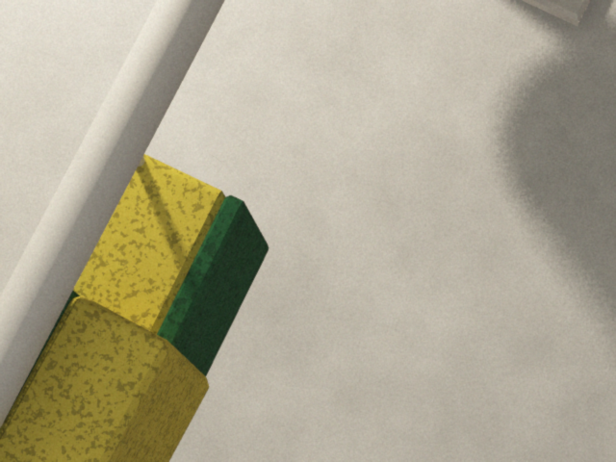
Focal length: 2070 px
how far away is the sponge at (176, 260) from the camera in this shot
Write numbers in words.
fifty-nine centimetres
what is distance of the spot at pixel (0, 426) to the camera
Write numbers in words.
fifty-five centimetres
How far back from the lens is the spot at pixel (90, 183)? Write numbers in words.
fifty-five centimetres
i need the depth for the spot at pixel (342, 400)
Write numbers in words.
eighty-six centimetres
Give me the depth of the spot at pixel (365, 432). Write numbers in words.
eighty-five centimetres
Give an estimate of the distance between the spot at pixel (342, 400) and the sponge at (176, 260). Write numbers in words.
twenty-eight centimetres
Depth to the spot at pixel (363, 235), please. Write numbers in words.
eighty-seven centimetres
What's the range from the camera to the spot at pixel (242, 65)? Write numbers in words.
eighty-eight centimetres
